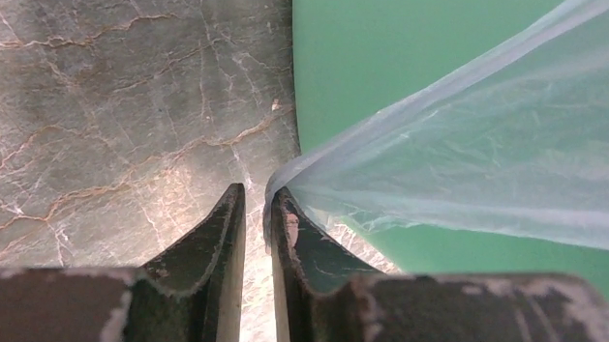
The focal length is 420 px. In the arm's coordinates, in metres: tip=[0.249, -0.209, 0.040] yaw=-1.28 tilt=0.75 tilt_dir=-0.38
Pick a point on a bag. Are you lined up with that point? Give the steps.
Bag: pixel (519, 152)
Spot straight below the gripper: (219, 165)
Gap right in the picture ≈ 0.057 m
Gap up in the picture ≈ 0.023 m
Picture right, in the arm's axes = (cos(yaw), sin(yaw)) = (cos(-1.28), sin(-1.28)) = (0.287, -0.958)
Picture up, in the arm's axes = (-sin(yaw), cos(yaw)) = (0.958, 0.287)
Move = gap right × picture right + gap up × picture up = 0.057 × (0.287, -0.958) + 0.023 × (0.958, 0.287) = (0.038, -0.048) m
New position = tip + move = (0.249, -0.209) + (0.038, -0.048) = (0.287, -0.257) m
Distance to move = √(0.038² + (-0.048)²) = 0.061 m
Lined up (within 0.02 m)? 0.061 ≥ 0.02, so no
